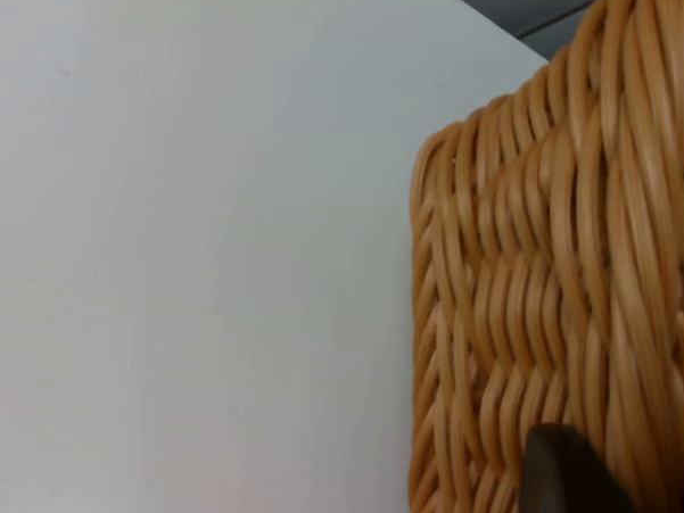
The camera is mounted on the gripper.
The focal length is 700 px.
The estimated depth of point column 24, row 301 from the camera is 6.6 in.
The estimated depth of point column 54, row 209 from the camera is 7.0 in.
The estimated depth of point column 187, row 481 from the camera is 7.2 in.
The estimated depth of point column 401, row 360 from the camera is 9.1 in.
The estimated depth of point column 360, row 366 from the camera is 8.7 in.
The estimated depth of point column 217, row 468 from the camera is 7.4 in.
